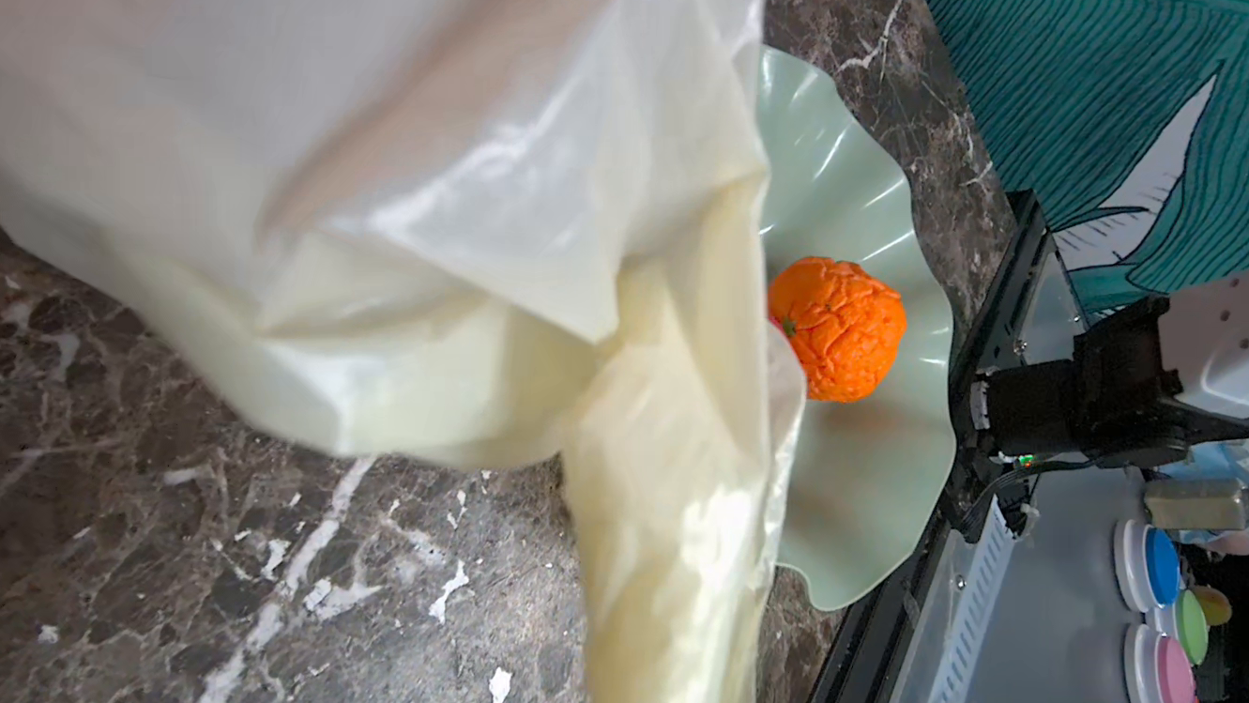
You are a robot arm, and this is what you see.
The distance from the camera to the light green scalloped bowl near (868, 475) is 12.5 inches.
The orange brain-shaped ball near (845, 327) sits 11.3 inches from the camera.
